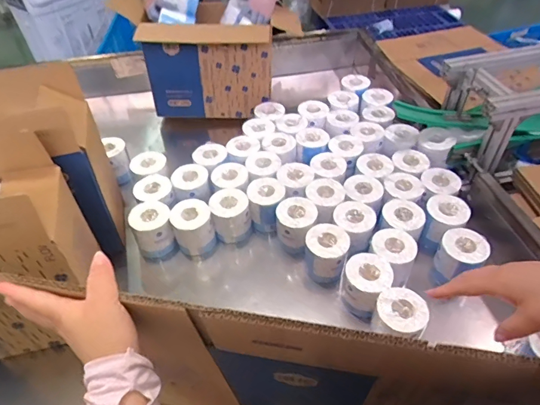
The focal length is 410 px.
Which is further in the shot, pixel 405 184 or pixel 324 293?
pixel 405 184

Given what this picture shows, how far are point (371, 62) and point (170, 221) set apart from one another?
1.129m

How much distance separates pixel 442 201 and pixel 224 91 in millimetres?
791

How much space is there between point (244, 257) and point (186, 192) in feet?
0.766

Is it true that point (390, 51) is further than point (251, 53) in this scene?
Yes

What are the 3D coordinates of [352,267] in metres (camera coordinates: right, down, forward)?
(0.181, 0.142, 0.902)

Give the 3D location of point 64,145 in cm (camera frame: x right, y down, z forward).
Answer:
(-40.8, -11.3, 80.8)

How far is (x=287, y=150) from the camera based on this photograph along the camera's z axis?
4.044 ft

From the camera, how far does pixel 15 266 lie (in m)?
0.678

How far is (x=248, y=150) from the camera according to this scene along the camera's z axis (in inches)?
47.87

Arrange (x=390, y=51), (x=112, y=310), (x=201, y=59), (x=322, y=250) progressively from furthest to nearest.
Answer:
(x=390, y=51), (x=201, y=59), (x=322, y=250), (x=112, y=310)

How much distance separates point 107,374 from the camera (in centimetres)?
33.4

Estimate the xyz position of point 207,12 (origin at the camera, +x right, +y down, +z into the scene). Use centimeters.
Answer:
(-23.3, -70.7, 152.6)

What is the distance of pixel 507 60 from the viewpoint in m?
1.343

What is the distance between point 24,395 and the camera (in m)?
0.908

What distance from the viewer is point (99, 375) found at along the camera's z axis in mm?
335

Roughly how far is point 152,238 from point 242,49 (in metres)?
0.675

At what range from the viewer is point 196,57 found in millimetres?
1317

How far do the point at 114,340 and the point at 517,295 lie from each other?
0.376 metres

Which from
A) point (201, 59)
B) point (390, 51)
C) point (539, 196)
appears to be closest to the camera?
point (539, 196)

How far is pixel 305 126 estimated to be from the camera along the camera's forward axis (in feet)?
4.320

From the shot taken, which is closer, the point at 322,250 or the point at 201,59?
the point at 322,250

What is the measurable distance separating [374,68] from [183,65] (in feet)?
2.639
